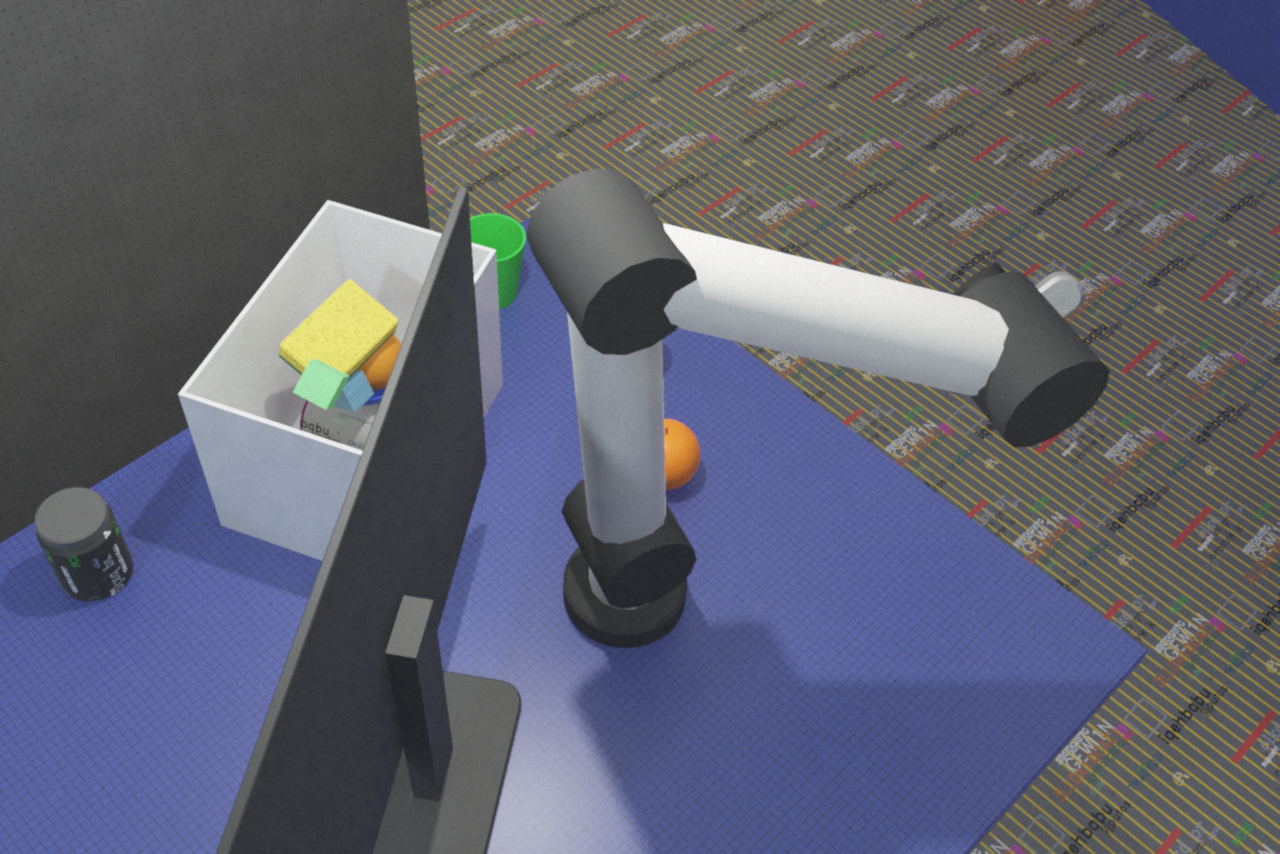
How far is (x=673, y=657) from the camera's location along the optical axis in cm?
145.0

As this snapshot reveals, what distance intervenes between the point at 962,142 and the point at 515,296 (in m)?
1.993

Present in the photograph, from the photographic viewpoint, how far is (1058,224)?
3.259 meters

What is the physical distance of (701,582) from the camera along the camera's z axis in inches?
59.40

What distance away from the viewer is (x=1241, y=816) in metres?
2.354

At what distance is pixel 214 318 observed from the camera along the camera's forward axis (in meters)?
1.965

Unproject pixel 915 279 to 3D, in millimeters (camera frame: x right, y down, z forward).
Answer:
(611, -327, 3125)

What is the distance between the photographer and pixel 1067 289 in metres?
1.274

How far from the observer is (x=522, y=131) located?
338.6cm

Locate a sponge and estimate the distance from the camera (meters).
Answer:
(340, 331), 1.466 meters

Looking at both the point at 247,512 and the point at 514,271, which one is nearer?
the point at 247,512

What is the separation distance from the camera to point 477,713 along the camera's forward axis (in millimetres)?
1390

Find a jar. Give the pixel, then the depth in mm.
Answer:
[83,544], 1388 mm

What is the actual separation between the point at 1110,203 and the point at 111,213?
2.379 metres

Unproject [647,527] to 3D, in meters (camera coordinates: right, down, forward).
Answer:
(0.007, 0.095, 1.337)

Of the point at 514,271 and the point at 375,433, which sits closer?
the point at 375,433

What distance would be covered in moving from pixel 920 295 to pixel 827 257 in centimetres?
206.9

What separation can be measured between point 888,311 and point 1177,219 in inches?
96.94

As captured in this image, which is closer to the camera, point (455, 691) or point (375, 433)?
point (375, 433)
